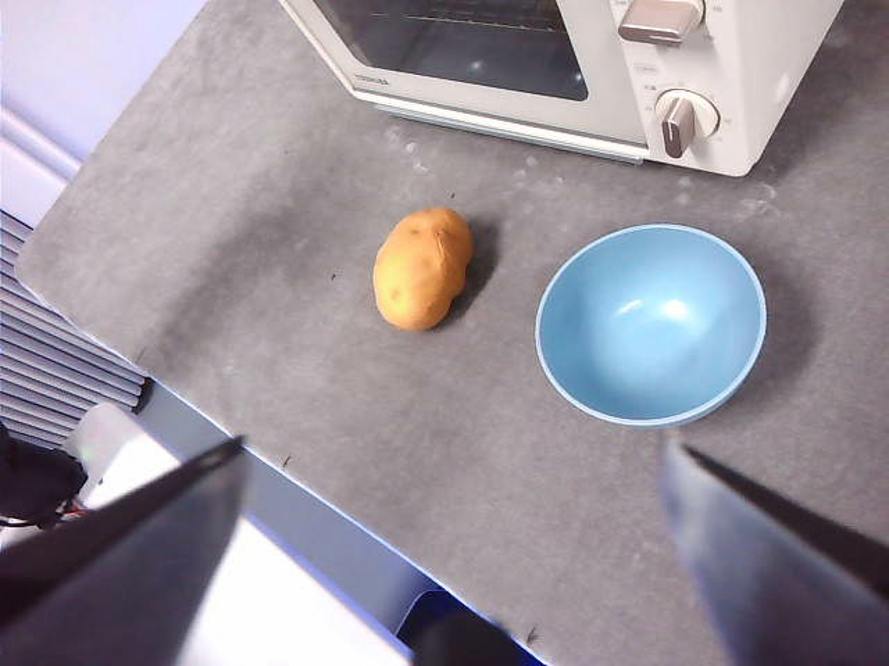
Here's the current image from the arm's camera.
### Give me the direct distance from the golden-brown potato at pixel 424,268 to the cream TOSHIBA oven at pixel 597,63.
approximately 16.7 cm

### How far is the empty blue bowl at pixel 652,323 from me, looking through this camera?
approximately 39.4 cm

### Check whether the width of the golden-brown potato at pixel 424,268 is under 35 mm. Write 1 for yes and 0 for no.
0

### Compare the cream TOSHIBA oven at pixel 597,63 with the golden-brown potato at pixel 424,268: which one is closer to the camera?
the cream TOSHIBA oven

